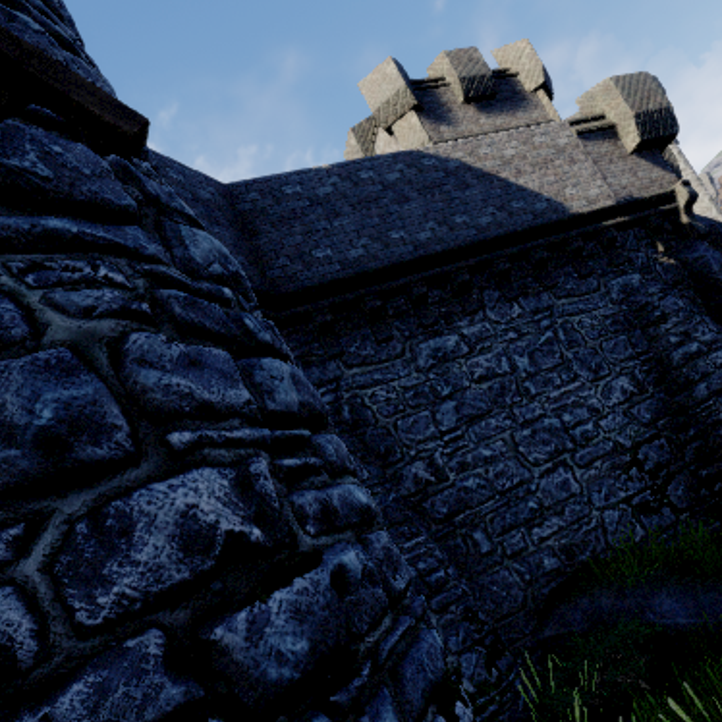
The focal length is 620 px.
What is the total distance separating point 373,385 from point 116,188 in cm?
793

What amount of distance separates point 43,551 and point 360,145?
21.2m

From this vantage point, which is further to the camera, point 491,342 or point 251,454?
point 491,342

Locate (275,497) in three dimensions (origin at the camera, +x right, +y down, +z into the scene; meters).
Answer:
(-0.39, 0.64, 2.94)

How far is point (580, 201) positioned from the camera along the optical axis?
13.6m

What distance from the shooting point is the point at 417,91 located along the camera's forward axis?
65.9 ft

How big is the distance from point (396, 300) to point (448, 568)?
5.37m

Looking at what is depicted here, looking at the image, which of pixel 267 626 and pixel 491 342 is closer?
pixel 267 626

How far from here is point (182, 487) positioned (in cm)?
248

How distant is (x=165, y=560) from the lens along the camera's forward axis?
90.1 inches

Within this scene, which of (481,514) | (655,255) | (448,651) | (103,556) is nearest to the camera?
(103,556)

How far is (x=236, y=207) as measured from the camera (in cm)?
1192

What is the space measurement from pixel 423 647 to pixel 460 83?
19827mm

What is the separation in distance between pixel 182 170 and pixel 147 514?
32.1 ft

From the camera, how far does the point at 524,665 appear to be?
974 centimetres

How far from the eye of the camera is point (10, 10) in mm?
4418

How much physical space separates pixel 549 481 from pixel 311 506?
9014mm

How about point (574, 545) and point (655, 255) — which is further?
point (655, 255)

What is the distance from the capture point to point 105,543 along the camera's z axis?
2.25m

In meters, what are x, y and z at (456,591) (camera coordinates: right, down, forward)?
(1.43, 3.40, 8.85)

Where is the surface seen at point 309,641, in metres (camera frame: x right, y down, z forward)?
(-0.19, 1.12, 2.44)

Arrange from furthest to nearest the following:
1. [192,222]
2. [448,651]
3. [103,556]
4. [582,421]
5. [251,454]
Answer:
[582,421] > [448,651] > [192,222] > [251,454] > [103,556]

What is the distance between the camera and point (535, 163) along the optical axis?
13.9 m
